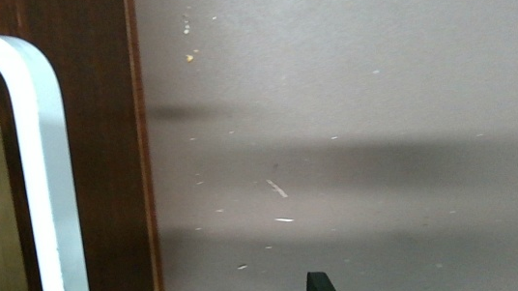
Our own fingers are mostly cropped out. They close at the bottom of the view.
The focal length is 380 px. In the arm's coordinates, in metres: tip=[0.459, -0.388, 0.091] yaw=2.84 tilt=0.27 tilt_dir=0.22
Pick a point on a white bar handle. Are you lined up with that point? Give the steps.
White bar handle: pixel (26, 70)
Spot straight below the gripper: (239, 203)
Gap right in the picture: about -0.035 m
Gap up in the picture: about 0.095 m
Picture right, in the arm's axes = (cos(yaw), sin(yaw)) = (cos(2.84), sin(2.84)) = (-0.955, 0.297)
Picture up, in the arm's axes = (-sin(yaw), cos(yaw)) = (-0.297, -0.955)
Move = gap right * picture right + gap up * picture up = -0.035 * (-0.955, 0.297) + 0.095 * (-0.297, -0.955) = (0.005, -0.101) m
New position = tip + move = (0.459, -0.388) + (0.005, -0.101) = (0.464, -0.489) m
Length of the move = sqrt(0.005^2 + (-0.101)^2) = 0.101 m
Lined up (within 0.02 m)? 0.101 >= 0.02, so no
